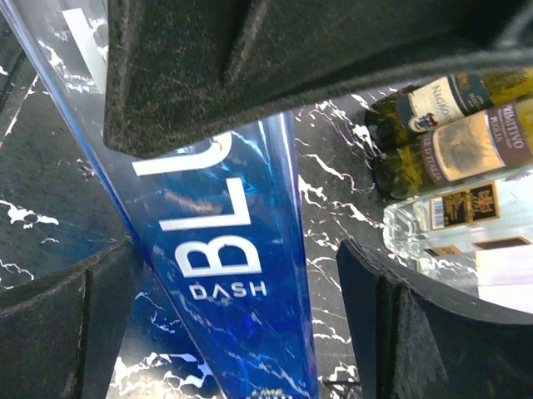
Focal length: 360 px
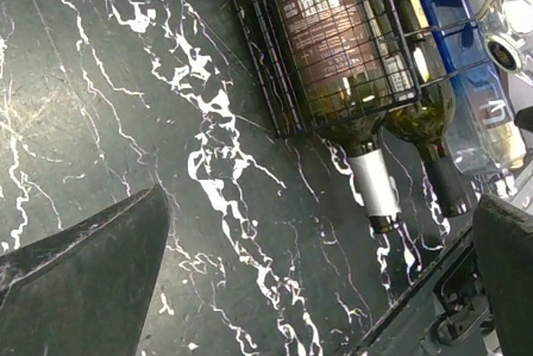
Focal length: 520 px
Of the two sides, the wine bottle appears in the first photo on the right.
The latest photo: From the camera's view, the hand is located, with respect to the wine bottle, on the left.
